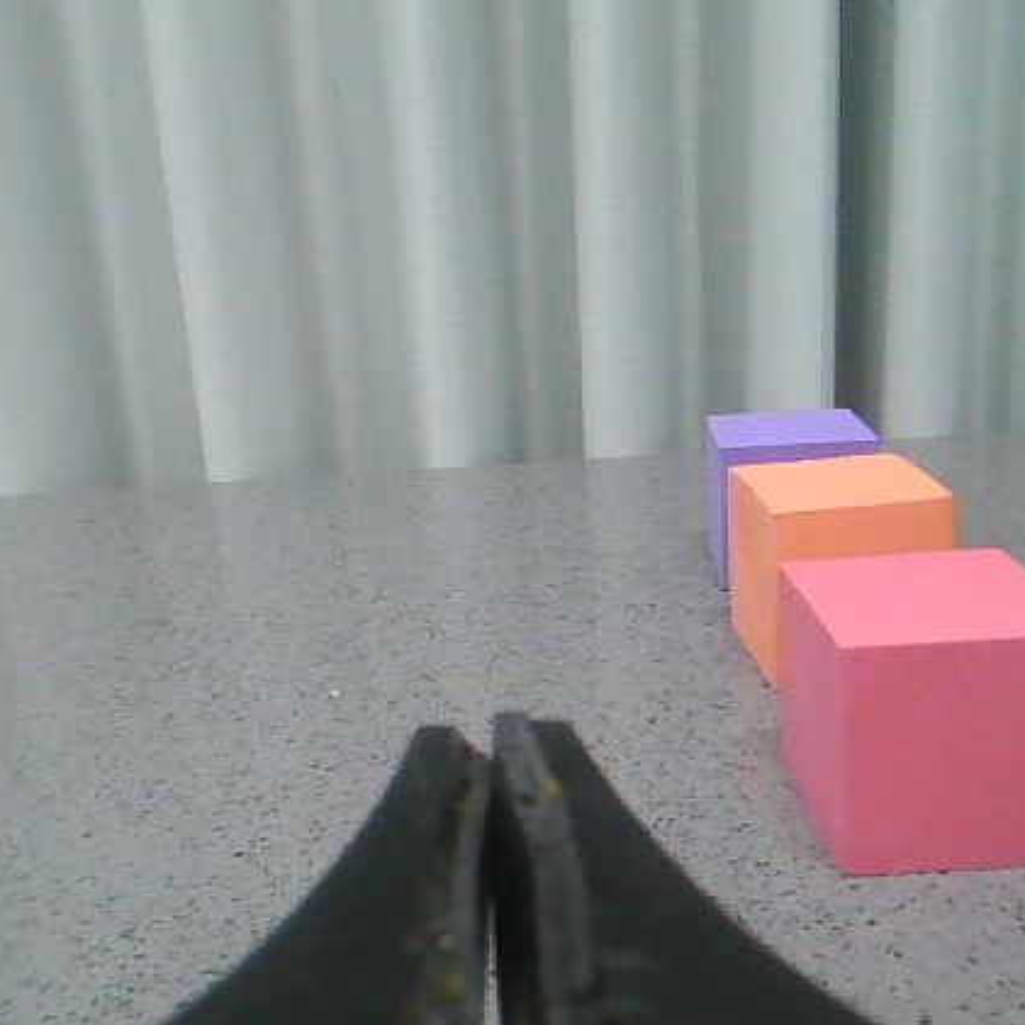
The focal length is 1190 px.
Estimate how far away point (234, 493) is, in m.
0.697
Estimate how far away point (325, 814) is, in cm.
33.9
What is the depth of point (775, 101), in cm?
66.0
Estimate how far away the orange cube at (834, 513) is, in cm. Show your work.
Real size ~ 7.6 cm
Edges: (730, 597), (903, 458)
Apparent size = sqrt((903 - 730)**2 + (597 - 458)**2) = 222 px
Distance = focal length * real size / apparent size = 1190 * 7.6 / 222 = 40.7 cm
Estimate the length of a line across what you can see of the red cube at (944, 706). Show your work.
Real size ~ 8.3 cm
Edges: (942, 551), (947, 868)
Apparent size = sqrt((947 - 942)**2 + (868 - 551)**2) = 317 px
